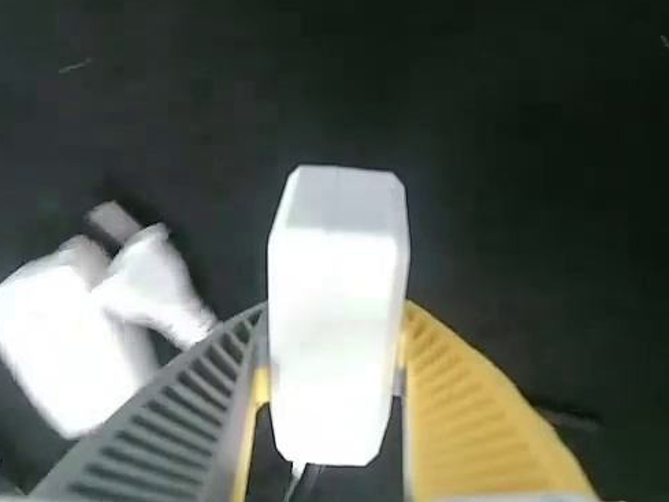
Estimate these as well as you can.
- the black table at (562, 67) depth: 0.163 m.
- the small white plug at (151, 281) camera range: 0.177 m.
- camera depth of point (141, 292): 0.177 m.
